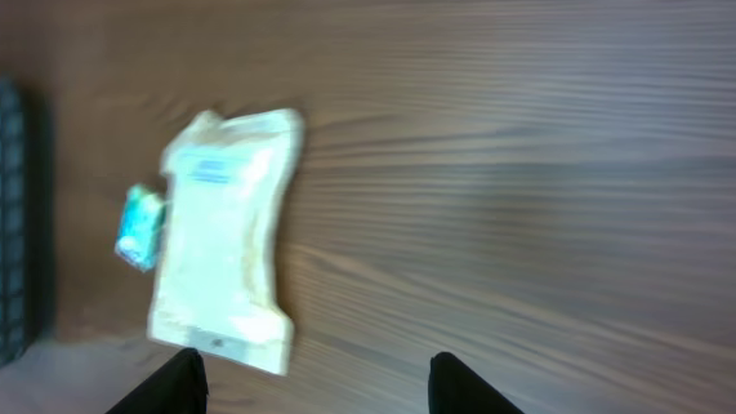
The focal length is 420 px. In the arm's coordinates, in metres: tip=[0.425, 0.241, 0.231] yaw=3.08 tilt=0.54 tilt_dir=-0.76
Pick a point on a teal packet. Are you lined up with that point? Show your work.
Teal packet: pixel (143, 214)
Spot straight below the gripper: (464, 239)
Error right in the image ≈ -0.300 m
Error up in the image ≈ 0.010 m
Image right, in the arm's axes = (cos(yaw), sin(yaw)) = (cos(3.08), sin(3.08)) = (-0.998, 0.062)
Image up, in the arm's axes = (-sin(yaw), cos(yaw)) = (-0.062, -0.998)
Move = error right × image right + error up × image up = -0.300 × (-0.998, 0.062) + 0.010 × (-0.062, -0.998) = (0.299, -0.029) m
Target = tip + move = (0.425, 0.241) + (0.299, -0.029) = (0.724, 0.212) m
Length of the move = √(0.299² + (-0.029)²) = 0.300 m
Lined up (within 0.02 m)? 0.300 ≥ 0.02, so no
